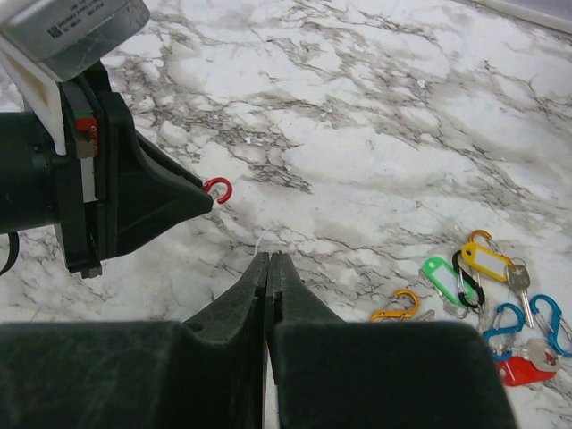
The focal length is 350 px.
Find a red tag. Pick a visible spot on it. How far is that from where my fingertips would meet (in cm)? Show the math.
Where the fingertips would meet: at (271, 259), depth ≈ 14.9 cm
Red tag: at (517, 371), depth ≈ 27.3 cm
Forward = object depth − fingertip depth = 27.3 − 14.9 = 12.4 cm
Right of the fingertips ≈ 18.7 cm
Down from the fingertips ≈ 10.4 cm
Straight-line distance = √(forward² + right² + down²) = √(12.4² + 18.7² + 10.4²) = 24.7 cm
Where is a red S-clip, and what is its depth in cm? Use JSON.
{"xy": [229, 188], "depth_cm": 35.0}
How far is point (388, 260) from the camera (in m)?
0.318
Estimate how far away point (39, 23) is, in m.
0.109
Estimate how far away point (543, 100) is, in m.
0.377
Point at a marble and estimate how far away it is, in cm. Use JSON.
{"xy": [376, 131], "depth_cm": 37.2}
